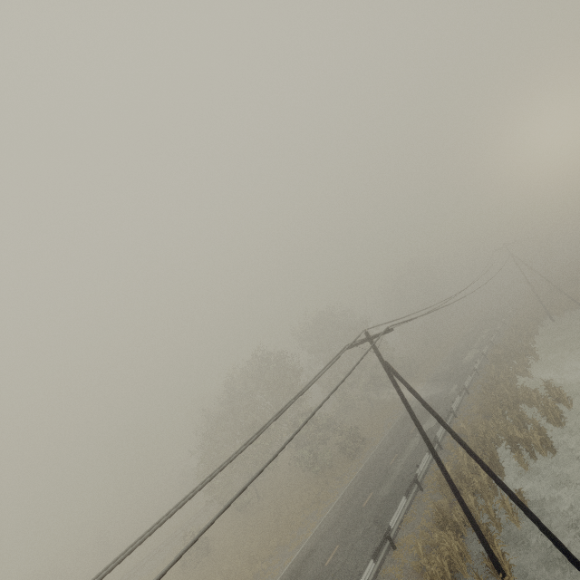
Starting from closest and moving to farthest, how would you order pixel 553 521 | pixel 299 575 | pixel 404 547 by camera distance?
pixel 553 521, pixel 404 547, pixel 299 575

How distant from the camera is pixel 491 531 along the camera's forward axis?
15656 mm

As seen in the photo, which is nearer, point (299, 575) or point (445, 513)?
point (445, 513)

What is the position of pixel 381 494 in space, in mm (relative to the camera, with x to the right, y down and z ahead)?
(7106, 15944, 22625)

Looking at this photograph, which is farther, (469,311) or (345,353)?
(469,311)

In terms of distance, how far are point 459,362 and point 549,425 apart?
21836 millimetres

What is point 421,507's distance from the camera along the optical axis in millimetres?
19547

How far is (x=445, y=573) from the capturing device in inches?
532

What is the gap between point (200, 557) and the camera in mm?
28062

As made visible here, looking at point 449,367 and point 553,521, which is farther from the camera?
point 449,367

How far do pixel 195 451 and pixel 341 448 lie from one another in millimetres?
16679

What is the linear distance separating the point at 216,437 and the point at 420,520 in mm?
24213

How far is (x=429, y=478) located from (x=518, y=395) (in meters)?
11.0

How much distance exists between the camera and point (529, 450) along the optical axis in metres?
18.8

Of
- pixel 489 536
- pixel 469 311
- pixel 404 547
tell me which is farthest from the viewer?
pixel 469 311

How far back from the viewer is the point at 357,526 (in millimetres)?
20578

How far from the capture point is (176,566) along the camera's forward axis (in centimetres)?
2823
